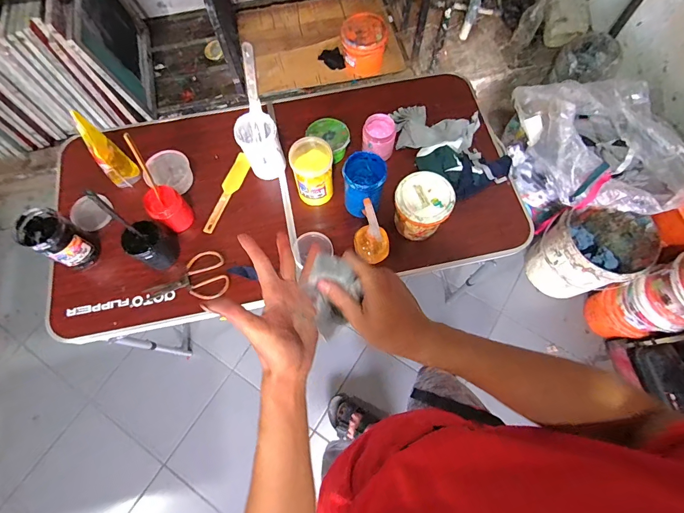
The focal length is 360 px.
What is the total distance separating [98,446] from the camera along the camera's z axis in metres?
1.366

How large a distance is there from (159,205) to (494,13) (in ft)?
6.402

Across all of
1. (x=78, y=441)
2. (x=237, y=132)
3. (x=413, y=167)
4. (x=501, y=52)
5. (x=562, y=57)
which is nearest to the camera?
(x=237, y=132)

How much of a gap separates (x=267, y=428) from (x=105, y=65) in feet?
5.510

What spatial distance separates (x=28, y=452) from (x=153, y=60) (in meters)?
1.860

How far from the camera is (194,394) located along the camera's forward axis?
1.459 m

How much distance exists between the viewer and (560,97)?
1.151 m

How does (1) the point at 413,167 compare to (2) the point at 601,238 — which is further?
(2) the point at 601,238

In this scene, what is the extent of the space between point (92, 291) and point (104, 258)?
0.096 meters

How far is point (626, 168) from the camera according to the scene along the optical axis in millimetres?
1271

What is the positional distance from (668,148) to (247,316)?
1436 mm

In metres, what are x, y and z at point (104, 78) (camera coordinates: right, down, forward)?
(-0.960, -0.717, 1.453)

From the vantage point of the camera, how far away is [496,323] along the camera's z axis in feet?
4.939

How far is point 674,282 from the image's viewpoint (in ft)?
3.473

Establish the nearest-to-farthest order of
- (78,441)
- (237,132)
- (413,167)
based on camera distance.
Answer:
1. (237,132)
2. (413,167)
3. (78,441)

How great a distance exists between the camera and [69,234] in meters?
0.806

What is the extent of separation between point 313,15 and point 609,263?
185.7 cm

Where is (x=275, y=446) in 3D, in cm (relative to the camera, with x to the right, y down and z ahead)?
(-6.9, 19.7, 37.4)

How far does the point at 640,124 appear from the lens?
119.0 centimetres

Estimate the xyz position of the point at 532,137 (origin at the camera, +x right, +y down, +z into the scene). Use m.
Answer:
(0.655, -0.408, 1.240)

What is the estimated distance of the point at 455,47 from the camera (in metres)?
1.815

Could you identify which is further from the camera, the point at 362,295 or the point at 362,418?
the point at 362,418

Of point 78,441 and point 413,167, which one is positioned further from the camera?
point 78,441
